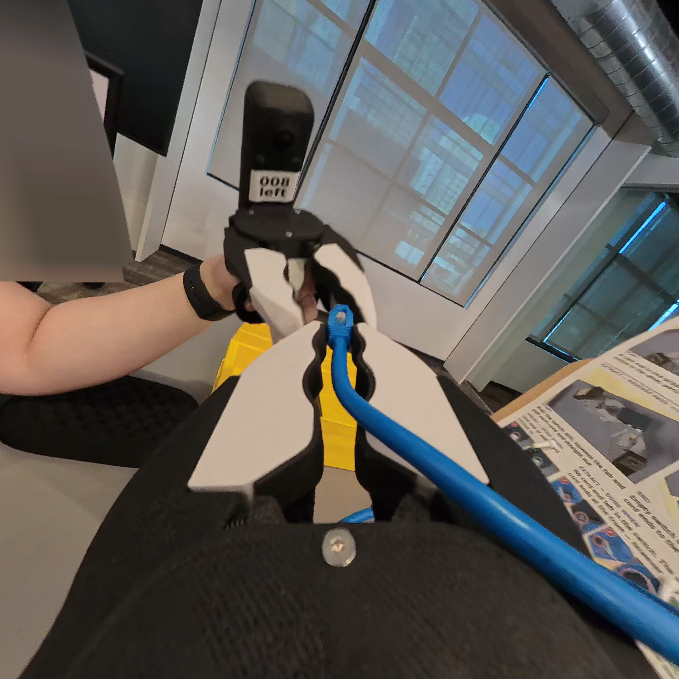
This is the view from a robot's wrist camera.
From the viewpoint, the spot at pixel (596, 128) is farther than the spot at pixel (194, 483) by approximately 2.64 metres.
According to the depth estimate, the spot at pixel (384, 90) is 2.40 metres from the camera.
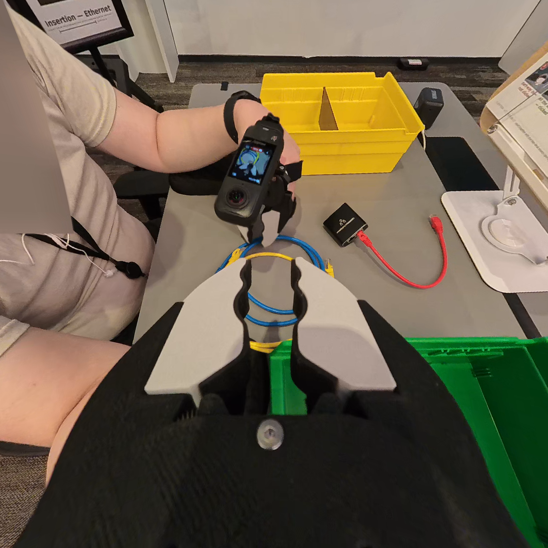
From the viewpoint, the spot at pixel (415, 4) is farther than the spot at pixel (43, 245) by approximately 1.77 metres.
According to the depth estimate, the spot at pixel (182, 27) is 2.09 metres from the camera.
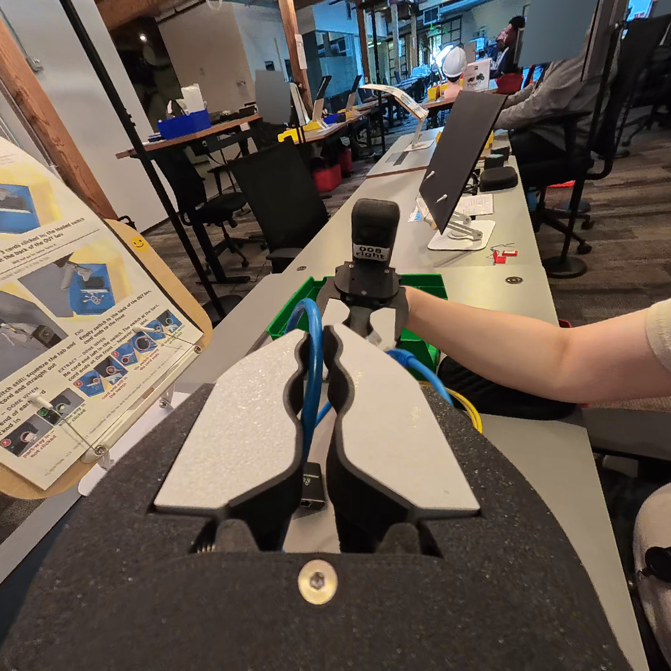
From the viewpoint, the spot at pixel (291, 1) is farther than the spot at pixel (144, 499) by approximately 5.11 metres.
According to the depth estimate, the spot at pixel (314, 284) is 0.74 metres from the camera.
